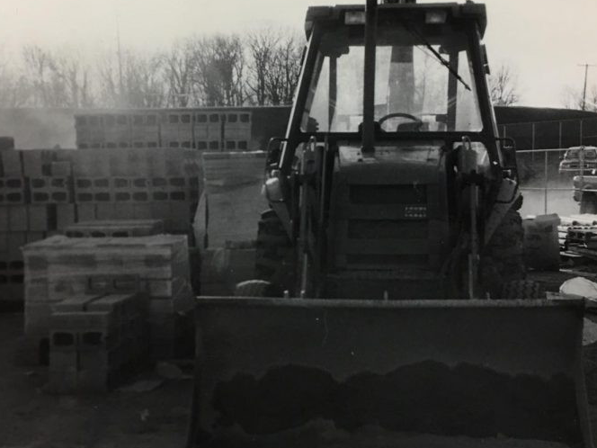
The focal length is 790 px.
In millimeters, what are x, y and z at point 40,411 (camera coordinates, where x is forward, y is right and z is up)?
(5830, -1925, -1402)

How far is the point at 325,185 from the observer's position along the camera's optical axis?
5570mm

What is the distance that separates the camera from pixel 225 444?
4.57 meters

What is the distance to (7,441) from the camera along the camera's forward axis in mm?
5211

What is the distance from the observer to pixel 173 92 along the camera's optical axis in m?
31.2

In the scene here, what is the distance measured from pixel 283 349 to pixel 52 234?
598 cm

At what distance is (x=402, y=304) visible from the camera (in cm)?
451

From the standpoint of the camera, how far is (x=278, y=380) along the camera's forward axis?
467cm

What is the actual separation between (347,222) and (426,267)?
613mm

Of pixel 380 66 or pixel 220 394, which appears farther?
pixel 380 66

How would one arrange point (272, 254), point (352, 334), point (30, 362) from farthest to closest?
1. point (30, 362)
2. point (272, 254)
3. point (352, 334)

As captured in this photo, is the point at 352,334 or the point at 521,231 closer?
the point at 352,334

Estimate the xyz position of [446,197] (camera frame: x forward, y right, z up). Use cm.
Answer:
(546, 101, 18)

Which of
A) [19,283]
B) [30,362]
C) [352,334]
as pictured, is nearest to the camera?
[352,334]

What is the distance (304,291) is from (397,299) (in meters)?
0.62

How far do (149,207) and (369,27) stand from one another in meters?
5.38

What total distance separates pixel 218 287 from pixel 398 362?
4.71 metres

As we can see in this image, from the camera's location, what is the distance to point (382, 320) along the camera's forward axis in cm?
466

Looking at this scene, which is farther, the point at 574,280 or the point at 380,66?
the point at 574,280

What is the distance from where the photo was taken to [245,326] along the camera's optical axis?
15.5ft

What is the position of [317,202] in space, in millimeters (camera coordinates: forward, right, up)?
(5469, 133, 146)

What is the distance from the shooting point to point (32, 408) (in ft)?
19.4

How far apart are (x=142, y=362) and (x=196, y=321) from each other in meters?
2.60
